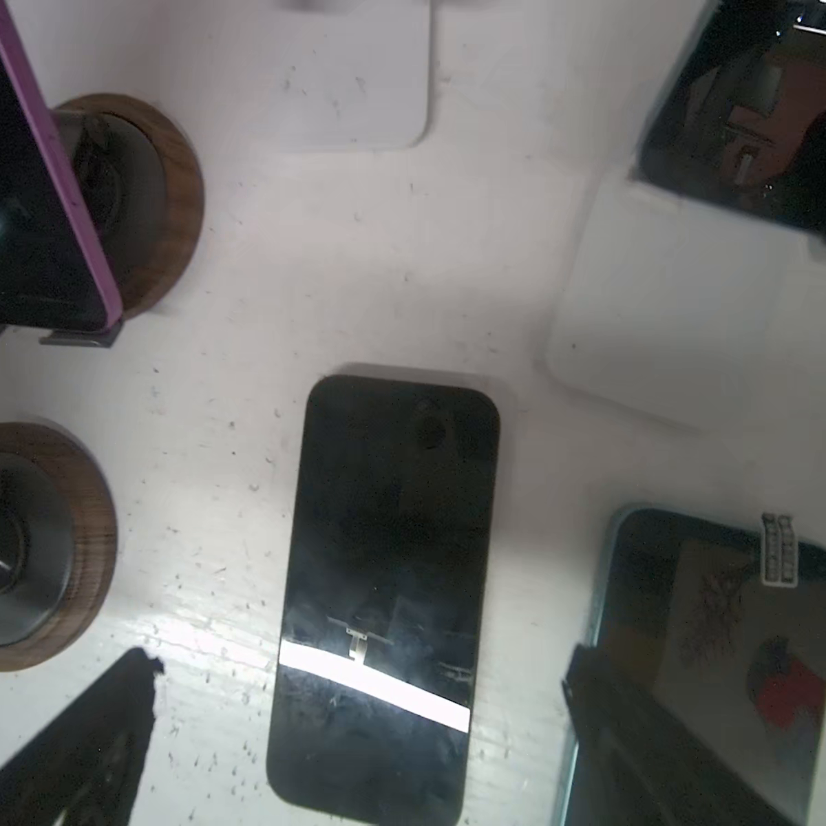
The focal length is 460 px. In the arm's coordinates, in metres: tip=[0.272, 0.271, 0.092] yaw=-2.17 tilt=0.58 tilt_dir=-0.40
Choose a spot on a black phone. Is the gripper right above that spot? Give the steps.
Black phone: pixel (386, 587)
Spot straight below the gripper: (392, 581)
Error right in the image ~ -0.002 m
Error up in the image ~ -0.003 m
Image right, in the arm's axes = (cos(yaw), sin(yaw)) = (cos(-2.17), sin(-2.17)) = (-0.564, -0.826)
Image up, in the arm's axes = (-sin(yaw), cos(yaw)) = (0.826, -0.564)
Move = error right * image right + error up * image up = -0.002 * (-0.564, -0.826) + (-0.003) * (0.826, -0.564) = (-0.001, 0.003) m
Goal = tip + move = (0.272, 0.271) + (-0.001, 0.003) = (0.271, 0.274) m
Distance to move = sqrt((-0.001)**2 + 0.003**2) = 0.003 m
Lined up (within 0.02 m)? 0.003 < 0.02, so yes
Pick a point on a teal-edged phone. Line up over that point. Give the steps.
Teal-edged phone: pixel (723, 628)
Spot straight below the gripper: (392, 581)
Error right in the image ~ 0.108 m
Error up in the image ~ -0.010 m
Image right, in the arm's axes = (cos(yaw), sin(yaw)) = (cos(-2.17), sin(-2.17)) = (-0.564, -0.826)
Image up, in the arm's axes = (-sin(yaw), cos(yaw)) = (0.826, -0.564)
Move = error right * image right + error up * image up = 0.108 * (-0.564, -0.826) + (-0.010) * (0.826, -0.564) = (-0.069, -0.084) m
Goal = tip + move = (0.272, 0.271) + (-0.069, -0.084) = (0.203, 0.187) m
Distance to move = sqrt((-0.069)**2 + (-0.084)**2) = 0.109 m
Lined up to begin with (within 0.02 m)? 0.109 >= 0.02, so no
